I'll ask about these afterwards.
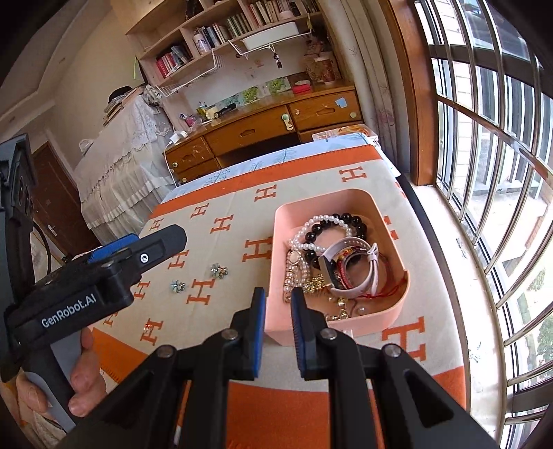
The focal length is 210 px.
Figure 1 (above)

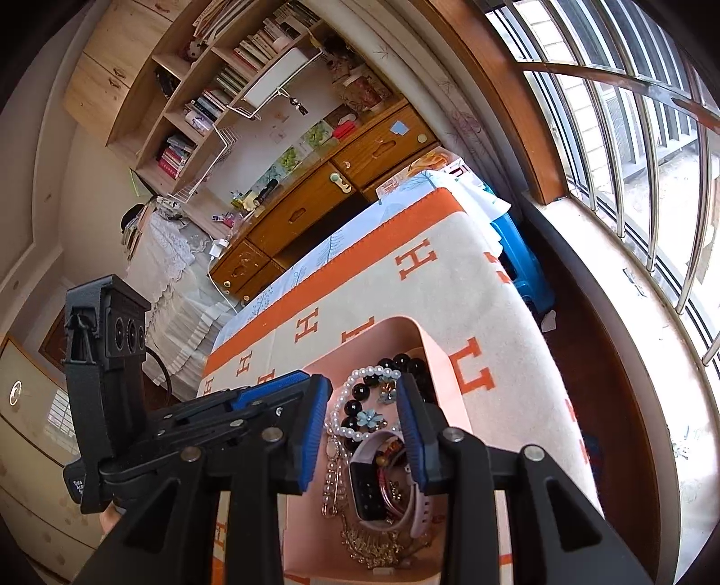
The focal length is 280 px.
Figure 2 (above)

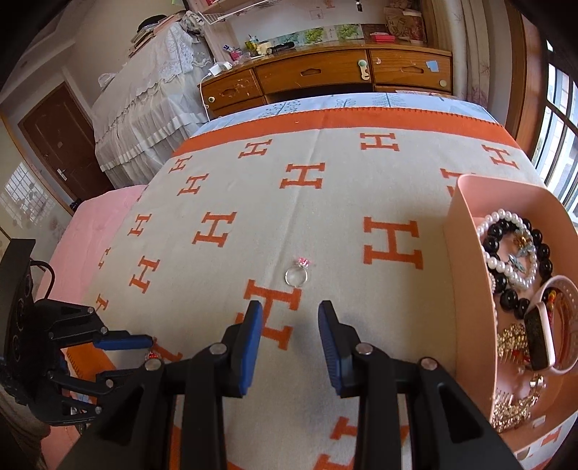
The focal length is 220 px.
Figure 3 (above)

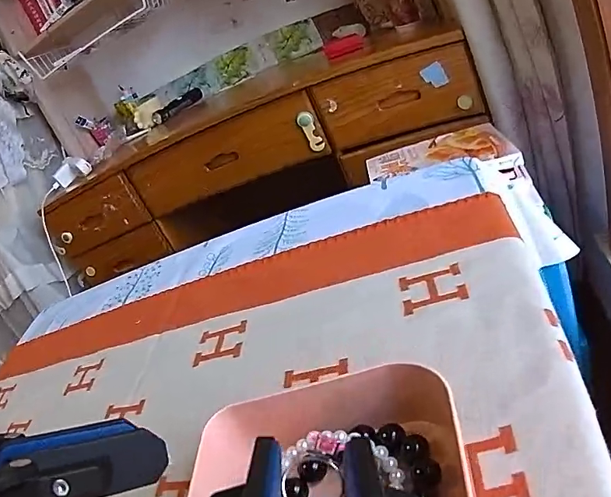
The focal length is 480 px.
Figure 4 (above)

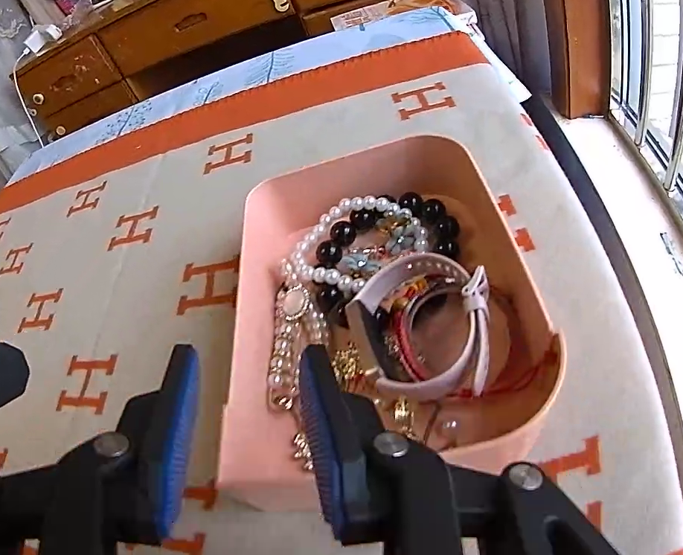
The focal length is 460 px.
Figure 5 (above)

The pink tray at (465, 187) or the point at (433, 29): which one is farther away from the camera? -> point at (433, 29)
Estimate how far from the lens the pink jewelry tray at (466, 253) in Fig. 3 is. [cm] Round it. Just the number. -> 10
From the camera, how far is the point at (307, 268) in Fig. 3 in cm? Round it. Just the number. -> 17
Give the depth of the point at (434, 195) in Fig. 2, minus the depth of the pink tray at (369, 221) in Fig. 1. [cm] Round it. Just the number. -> 9
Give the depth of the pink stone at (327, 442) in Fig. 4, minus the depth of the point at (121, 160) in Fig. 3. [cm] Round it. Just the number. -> -106
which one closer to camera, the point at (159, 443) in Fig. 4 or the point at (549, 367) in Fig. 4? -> point at (159, 443) in Fig. 4
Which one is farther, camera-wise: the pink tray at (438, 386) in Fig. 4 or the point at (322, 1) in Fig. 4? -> point at (322, 1) in Fig. 4
